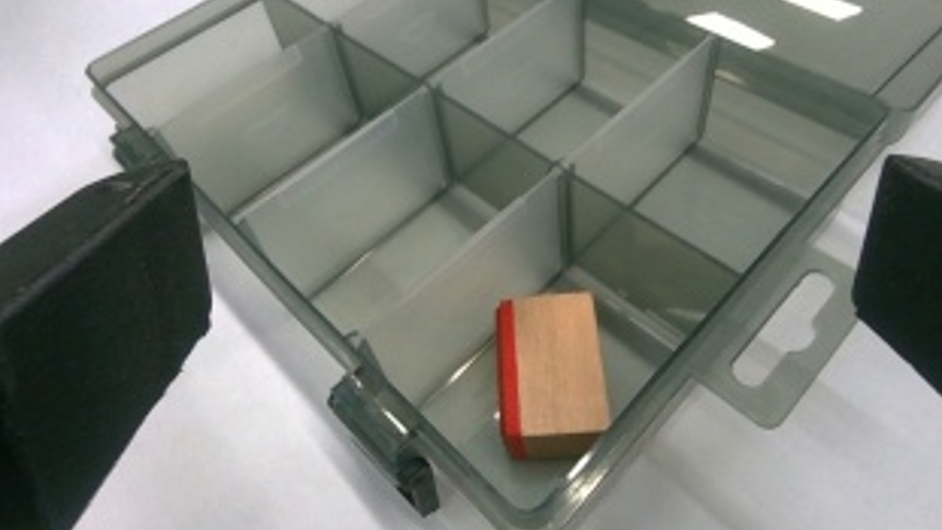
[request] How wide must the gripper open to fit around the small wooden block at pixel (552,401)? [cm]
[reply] 2.3 cm
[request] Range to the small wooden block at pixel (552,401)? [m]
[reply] The camera is 0.145 m from the small wooden block at pixel (552,401).
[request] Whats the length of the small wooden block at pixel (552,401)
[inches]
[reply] I'd put the small wooden block at pixel (552,401) at 1.4 in.
